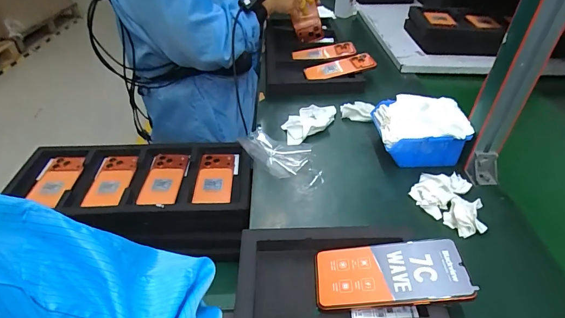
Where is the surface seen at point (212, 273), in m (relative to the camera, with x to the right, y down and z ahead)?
(-0.068, 0.110, 0.332)

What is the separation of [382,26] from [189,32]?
591mm

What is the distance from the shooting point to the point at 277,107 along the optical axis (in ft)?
2.42

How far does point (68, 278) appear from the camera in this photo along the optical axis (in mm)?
246

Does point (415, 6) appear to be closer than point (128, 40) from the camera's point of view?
No

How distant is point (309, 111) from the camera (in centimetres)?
69.3

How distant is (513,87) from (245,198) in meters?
0.46

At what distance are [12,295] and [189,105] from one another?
72.9 centimetres

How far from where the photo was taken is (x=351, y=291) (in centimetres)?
37.9

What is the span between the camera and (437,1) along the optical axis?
116.6cm

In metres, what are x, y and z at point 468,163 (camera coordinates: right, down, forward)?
(0.299, 0.008, 0.555)

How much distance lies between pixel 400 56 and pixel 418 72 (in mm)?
74

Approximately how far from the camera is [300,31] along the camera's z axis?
36.33 inches

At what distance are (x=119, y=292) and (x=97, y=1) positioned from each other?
74.0 centimetres

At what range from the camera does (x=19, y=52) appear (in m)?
2.09

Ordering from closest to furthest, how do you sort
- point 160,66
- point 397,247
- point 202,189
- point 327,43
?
point 397,247
point 202,189
point 160,66
point 327,43

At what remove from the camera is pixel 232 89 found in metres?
0.90

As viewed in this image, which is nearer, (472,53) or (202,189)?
(202,189)

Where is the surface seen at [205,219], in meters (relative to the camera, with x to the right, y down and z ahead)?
(-0.153, 0.121, 0.682)

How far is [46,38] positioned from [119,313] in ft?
8.45

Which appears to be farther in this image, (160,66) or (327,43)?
(327,43)

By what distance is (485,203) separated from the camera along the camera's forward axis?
1.611 feet

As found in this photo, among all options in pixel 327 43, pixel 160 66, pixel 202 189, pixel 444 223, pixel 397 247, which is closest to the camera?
pixel 397 247
